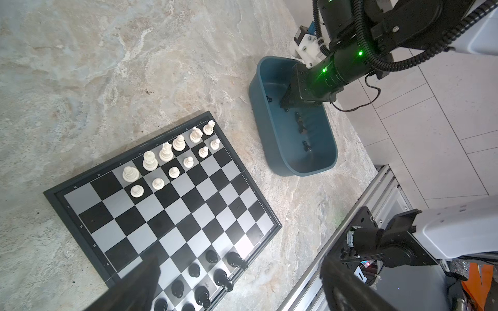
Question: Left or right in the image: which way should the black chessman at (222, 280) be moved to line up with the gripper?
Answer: Right.

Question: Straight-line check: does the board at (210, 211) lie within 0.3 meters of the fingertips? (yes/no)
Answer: Yes.

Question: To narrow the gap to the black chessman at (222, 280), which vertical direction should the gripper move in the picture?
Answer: Down.

